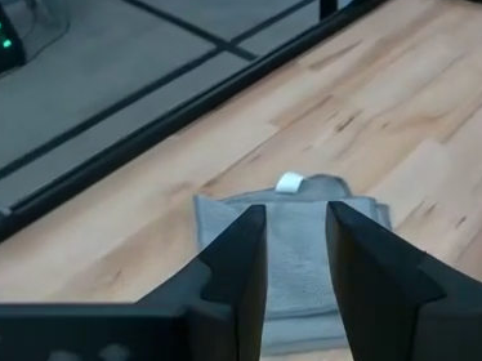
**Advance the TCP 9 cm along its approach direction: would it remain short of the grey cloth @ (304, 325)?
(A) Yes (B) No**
A

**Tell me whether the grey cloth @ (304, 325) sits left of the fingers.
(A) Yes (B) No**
B

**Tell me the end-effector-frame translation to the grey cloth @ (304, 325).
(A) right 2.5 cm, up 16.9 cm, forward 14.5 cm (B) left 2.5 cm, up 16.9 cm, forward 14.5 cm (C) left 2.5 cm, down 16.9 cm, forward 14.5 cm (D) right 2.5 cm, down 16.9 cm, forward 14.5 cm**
D

